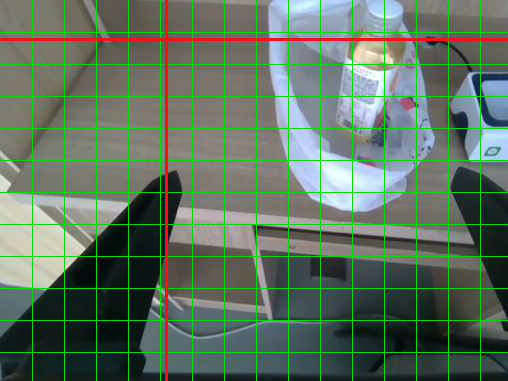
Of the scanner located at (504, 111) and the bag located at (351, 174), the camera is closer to the bag.
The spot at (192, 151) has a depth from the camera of 20 inches.
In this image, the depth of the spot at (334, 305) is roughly 42 inches.
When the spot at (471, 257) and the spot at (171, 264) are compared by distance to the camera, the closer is the spot at (471, 257).
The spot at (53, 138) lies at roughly 21 inches from the camera.
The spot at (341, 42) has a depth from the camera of 22 inches.
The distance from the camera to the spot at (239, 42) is 25 inches.
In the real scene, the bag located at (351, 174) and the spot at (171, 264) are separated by 29 inches, point to point.
